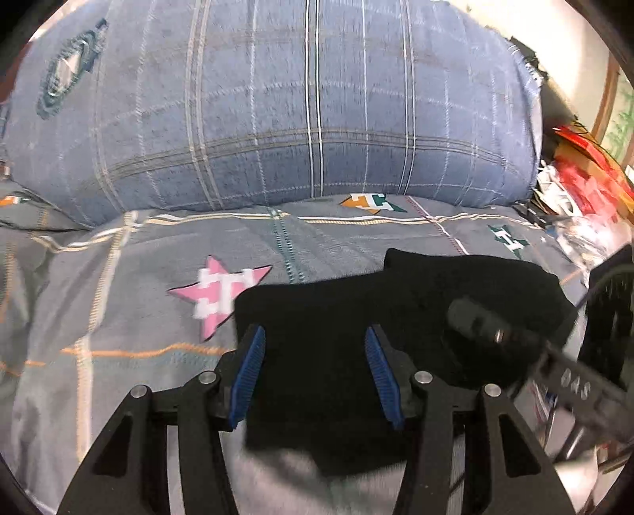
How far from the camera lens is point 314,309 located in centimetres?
16.5

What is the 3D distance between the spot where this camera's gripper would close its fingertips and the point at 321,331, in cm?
2.3

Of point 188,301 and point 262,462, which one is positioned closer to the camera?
point 262,462

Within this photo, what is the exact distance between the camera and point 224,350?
17.4cm

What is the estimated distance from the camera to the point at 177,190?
287 millimetres

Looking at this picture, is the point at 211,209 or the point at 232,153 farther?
the point at 211,209

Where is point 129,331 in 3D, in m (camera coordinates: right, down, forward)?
(-0.168, 0.059, 0.168)

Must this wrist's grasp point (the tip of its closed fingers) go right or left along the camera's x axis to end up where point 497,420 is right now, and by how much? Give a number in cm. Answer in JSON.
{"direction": "right", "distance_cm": 5.5}

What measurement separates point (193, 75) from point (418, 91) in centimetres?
32.1

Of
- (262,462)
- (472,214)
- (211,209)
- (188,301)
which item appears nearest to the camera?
(262,462)

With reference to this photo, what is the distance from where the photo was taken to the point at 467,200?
42.2 centimetres

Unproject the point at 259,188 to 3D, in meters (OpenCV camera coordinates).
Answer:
(-0.079, -0.110, 0.327)

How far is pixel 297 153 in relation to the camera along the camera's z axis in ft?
0.992

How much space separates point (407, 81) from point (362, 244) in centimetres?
26.6

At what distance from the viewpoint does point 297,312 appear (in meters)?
0.164

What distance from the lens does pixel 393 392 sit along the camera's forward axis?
0.070 meters

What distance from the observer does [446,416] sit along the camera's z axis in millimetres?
53

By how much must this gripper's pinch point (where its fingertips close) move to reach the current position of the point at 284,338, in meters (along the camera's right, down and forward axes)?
(-0.019, 0.011, 0.018)

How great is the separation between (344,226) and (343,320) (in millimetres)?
171

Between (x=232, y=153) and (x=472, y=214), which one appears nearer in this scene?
(x=232, y=153)

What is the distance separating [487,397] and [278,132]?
0.326 metres

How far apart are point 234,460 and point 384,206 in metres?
0.369

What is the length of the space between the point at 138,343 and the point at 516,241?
1.811ft

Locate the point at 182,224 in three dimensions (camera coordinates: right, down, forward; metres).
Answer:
(-0.172, -0.055, 0.282)

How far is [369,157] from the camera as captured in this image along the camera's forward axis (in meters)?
0.328

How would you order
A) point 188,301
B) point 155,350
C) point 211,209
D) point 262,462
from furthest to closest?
point 211,209
point 188,301
point 155,350
point 262,462

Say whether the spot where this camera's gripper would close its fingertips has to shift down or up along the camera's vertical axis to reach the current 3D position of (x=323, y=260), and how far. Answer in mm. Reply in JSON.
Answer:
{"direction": "up", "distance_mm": 41}
